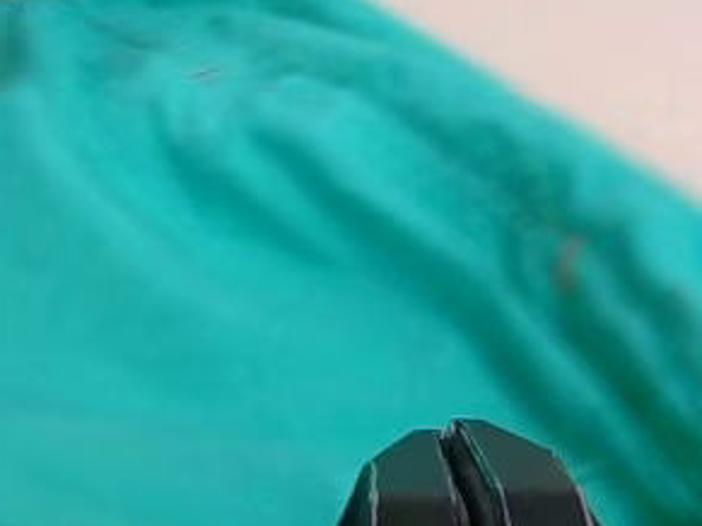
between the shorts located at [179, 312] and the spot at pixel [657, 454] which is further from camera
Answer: It's the shorts located at [179, 312].
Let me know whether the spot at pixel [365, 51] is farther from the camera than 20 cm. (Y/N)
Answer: Y
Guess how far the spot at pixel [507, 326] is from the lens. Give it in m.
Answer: Around 0.204 m.
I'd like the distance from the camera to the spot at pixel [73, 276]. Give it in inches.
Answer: Depth: 9.4 in.
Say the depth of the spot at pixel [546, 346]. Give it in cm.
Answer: Roughly 19.7 cm from the viewpoint.
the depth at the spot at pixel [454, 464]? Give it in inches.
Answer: About 3.1 in.
